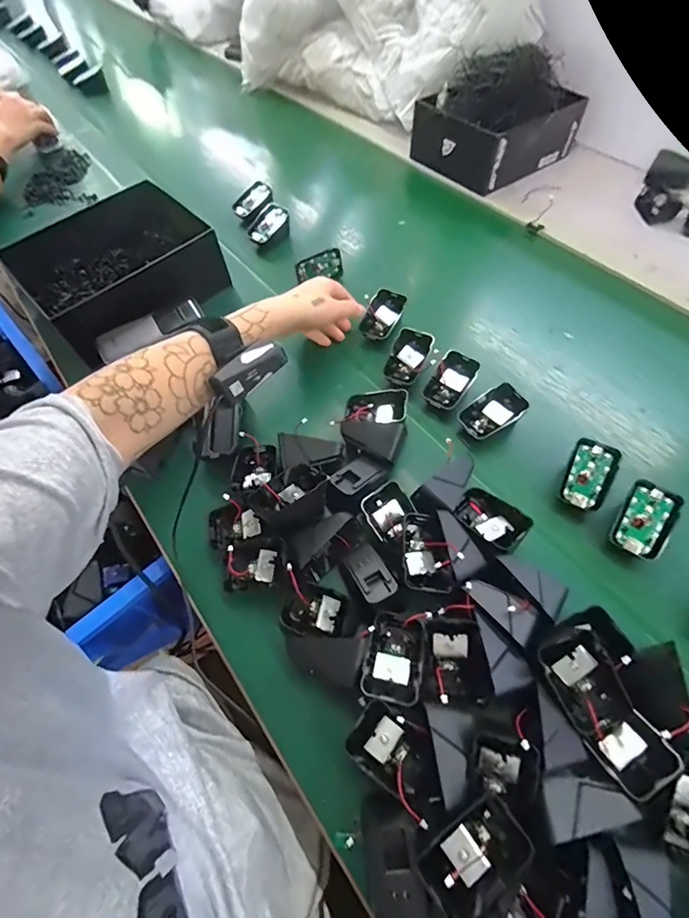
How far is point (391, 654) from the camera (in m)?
0.336
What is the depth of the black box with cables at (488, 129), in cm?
74.5
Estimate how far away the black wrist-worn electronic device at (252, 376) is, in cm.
38.9
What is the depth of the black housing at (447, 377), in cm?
50.3
